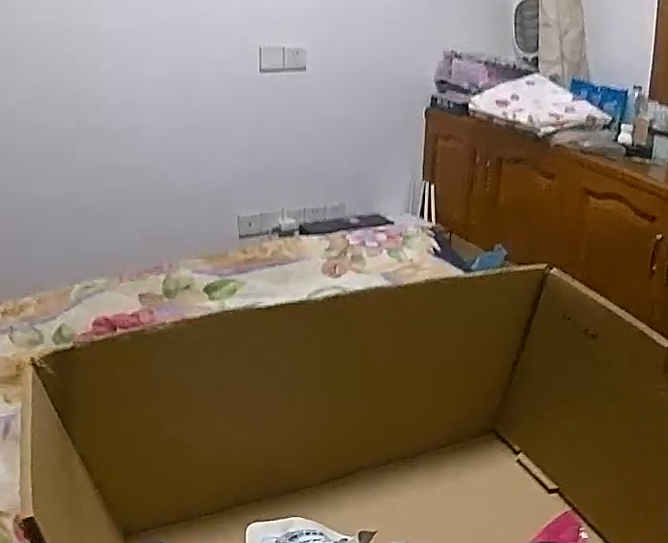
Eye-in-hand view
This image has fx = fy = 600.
Estimate how far from the lens pixel (135, 377) is.
Options: 27.8 centimeters | 273.2 centimeters | 59.5 centimeters | 127.5 centimeters
27.8 centimeters
How far does pixel (661, 463) lie from the point of view of this shot?
Options: 27.4 centimeters | 54.4 centimeters | 13.9 centimeters | 7.0 centimeters
27.4 centimeters
At what distance from the camera does pixel (358, 426) appear?
Options: 124.4 centimeters | 18.2 centimeters | 34.5 centimeters | 65.5 centimeters
34.5 centimeters
What's the range from the camera to pixel (569, 310)?
Options: 34.2 centimeters | 23.5 centimeters | 49.8 centimeters
34.2 centimeters
Can you tell how far pixel (505, 75) is from the camera?
Options: 326.5 centimeters | 200.5 centimeters
200.5 centimeters
Can you tell me which is farther away, pixel (565, 540) or pixel (251, 261)?
Options: pixel (251, 261) | pixel (565, 540)
pixel (251, 261)
What's the straight distance from pixel (565, 540) over to pixel (251, 261)?
Options: 114.5 centimeters | 243.3 centimeters
114.5 centimeters
